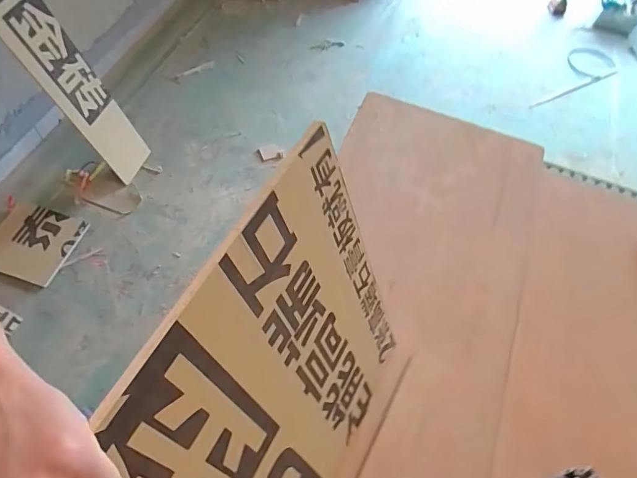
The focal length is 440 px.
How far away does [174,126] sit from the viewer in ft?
5.711

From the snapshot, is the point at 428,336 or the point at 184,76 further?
the point at 184,76

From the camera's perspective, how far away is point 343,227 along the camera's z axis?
1.614ft

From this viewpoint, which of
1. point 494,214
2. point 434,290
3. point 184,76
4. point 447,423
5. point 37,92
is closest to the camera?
point 447,423

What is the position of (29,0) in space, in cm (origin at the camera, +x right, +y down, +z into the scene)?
(-77.7, -64.1, 114.0)

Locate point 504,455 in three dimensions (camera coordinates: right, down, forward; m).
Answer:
(0.264, 0.309, 0.652)

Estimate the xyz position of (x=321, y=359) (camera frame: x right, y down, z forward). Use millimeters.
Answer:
(3, 137, 508)

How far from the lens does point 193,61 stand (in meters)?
1.906

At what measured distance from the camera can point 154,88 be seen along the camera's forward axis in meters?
1.833

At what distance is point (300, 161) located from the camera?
398mm

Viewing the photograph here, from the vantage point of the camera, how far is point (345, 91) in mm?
2061

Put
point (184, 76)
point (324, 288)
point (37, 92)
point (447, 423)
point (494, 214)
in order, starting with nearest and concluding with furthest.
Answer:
point (324, 288)
point (447, 423)
point (494, 214)
point (37, 92)
point (184, 76)

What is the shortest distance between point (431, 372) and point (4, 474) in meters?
0.586

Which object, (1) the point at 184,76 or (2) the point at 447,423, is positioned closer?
(2) the point at 447,423

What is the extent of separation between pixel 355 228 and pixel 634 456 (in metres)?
0.520

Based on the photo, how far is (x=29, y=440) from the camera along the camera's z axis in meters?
0.240

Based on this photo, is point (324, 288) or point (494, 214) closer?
point (324, 288)

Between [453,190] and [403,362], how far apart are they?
36.6 centimetres

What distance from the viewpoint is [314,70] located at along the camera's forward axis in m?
2.055

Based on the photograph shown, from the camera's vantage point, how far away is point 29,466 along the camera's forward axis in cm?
22.9

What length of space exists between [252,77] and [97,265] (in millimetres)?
1036

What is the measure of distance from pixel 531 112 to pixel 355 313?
1.839 m

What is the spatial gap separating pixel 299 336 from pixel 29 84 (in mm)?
1430
